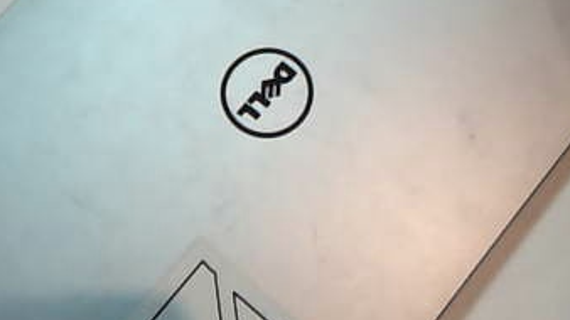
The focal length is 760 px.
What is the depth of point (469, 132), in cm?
32.5
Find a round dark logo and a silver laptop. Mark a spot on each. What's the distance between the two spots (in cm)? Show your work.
Round dark logo: at (265, 83), depth ≈ 33.0 cm
Silver laptop: at (243, 138), depth ≈ 32.4 cm
Gap across the image ≈ 2.5 cm
Depth gap = 33.0 - 32.4 = 0.6 cm
Total distance = sqrt(gap across the image^2 + depth gap^2) = sqrt(2.5^2 + 0.6^2) = 2.6 cm
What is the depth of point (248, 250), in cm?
31.3
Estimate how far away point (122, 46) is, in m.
0.335
